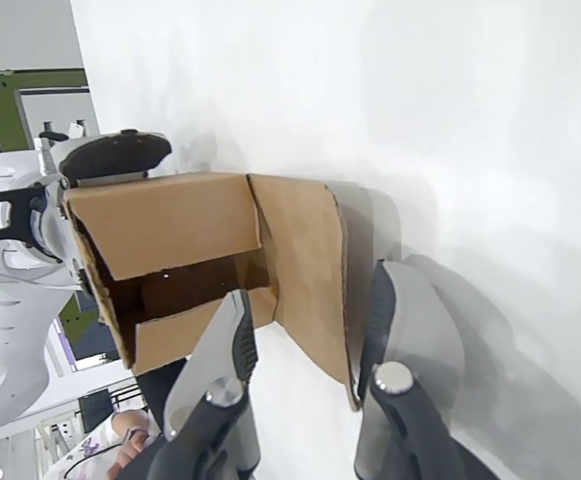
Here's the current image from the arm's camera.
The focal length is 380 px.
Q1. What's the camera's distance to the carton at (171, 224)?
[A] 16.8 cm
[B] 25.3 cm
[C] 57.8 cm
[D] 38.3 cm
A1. [A]

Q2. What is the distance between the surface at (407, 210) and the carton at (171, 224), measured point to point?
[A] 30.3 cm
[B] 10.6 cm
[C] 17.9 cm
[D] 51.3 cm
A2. [B]

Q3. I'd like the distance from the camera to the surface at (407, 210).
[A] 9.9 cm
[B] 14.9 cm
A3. [A]

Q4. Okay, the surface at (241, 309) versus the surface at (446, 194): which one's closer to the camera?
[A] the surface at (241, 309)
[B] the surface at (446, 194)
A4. [B]

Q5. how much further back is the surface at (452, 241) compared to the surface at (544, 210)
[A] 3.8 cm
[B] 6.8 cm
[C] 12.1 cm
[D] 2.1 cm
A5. [D]

